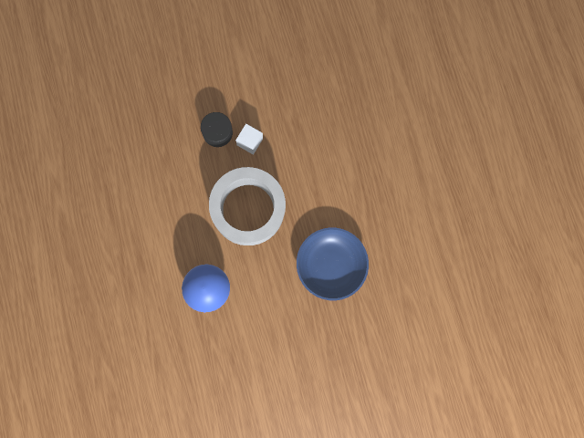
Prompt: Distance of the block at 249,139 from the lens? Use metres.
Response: 0.762

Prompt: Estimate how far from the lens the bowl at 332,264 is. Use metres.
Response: 0.769

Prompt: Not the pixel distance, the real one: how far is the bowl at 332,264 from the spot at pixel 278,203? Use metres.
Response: 0.124

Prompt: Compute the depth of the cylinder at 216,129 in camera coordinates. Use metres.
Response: 0.761

